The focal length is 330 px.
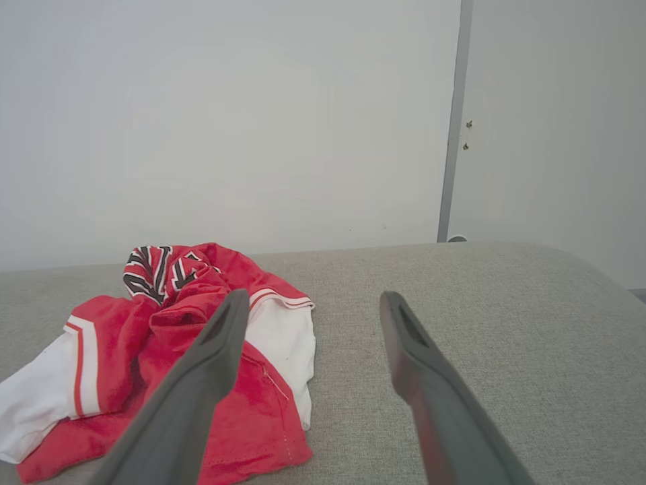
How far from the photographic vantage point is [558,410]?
224mm

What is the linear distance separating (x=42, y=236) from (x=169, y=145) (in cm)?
33.8

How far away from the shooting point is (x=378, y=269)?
0.394 metres

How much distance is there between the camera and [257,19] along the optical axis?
47.6 cm

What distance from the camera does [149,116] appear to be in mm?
531

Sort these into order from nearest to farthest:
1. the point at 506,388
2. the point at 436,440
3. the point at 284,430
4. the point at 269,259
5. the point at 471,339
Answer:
1. the point at 436,440
2. the point at 284,430
3. the point at 506,388
4. the point at 471,339
5. the point at 269,259

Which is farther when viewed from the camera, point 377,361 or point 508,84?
point 508,84

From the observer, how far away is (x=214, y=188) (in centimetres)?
58.8

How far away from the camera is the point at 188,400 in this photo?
0.225 ft

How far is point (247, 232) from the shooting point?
626 millimetres

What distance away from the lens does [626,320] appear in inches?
12.09

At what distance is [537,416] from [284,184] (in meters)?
0.475

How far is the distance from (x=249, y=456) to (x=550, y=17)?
716 millimetres

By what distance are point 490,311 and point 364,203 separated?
0.329m

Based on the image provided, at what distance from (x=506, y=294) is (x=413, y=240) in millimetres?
303

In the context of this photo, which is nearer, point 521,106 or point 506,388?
point 506,388

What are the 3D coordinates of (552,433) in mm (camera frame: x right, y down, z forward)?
(145, 120, 210)

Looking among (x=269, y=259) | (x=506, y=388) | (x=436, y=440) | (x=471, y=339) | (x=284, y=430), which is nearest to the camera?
(x=436, y=440)

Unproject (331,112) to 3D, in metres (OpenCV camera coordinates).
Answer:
(0.013, -0.211, 0.537)

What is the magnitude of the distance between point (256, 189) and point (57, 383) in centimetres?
42.6

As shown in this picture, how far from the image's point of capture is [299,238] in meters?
0.635

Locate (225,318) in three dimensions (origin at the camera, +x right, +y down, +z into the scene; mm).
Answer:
(-27, 21, 92)
